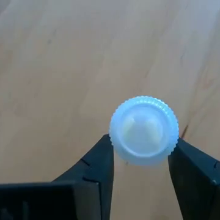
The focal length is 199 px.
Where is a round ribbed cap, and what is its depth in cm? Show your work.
Location: (115, 145)
Edge pixels: (109, 130), (178, 130)
Size in the image = 178 - 109 = 69 px
True size ~ 2.9 cm
Distance from the camera = focal length * true size / size in the image = 199 * 2.9 / 69 = 8.4 cm
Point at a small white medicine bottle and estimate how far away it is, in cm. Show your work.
Location: (143, 129)
Edge pixels: (109, 130), (178, 130)
Size in the image = 178 - 109 = 69 px
True size ~ 2.9 cm
Distance from the camera = focal length * true size / size in the image = 199 * 2.9 / 69 = 8.4 cm
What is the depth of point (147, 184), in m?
0.167
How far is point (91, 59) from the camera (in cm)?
20.5
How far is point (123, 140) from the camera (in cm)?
8.2
